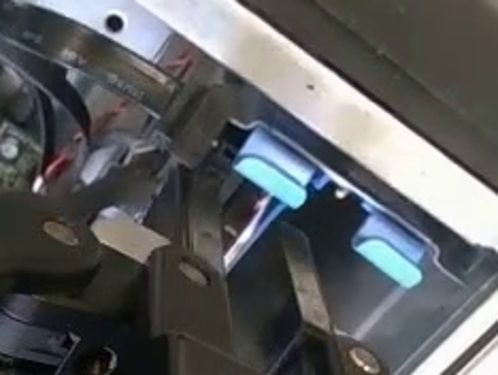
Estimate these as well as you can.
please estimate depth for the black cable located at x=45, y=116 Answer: Along the camera's viewing axis, the black cable located at x=45, y=116 is 309 mm out.
